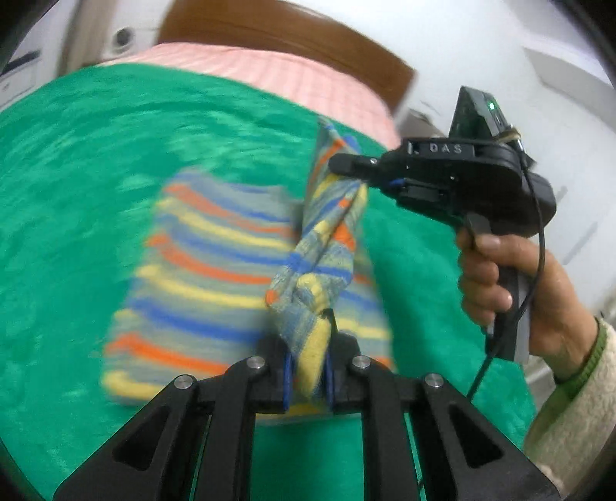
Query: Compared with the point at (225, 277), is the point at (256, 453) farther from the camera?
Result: no
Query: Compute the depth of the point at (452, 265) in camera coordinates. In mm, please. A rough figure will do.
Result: about 402 millimeters
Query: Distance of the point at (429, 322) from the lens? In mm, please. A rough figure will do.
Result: about 269 millimeters
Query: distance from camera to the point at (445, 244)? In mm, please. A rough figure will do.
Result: about 451 millimeters
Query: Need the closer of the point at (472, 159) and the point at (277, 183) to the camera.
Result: the point at (472, 159)
